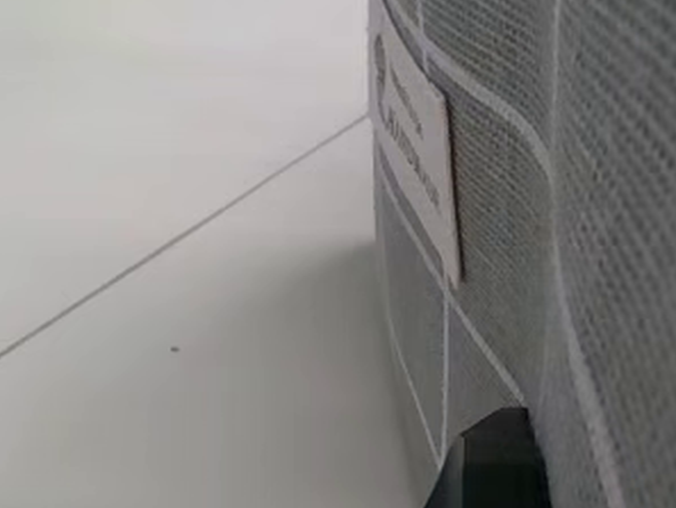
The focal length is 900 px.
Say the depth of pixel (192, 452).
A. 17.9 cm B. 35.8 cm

A.

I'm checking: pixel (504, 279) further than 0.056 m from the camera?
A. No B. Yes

B.

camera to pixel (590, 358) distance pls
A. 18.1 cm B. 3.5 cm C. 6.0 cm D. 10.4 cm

C.

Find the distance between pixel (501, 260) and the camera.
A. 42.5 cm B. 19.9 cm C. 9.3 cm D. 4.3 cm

C.

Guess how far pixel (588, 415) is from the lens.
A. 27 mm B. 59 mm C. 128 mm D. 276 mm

B.

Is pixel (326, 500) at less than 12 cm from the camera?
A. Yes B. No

B.

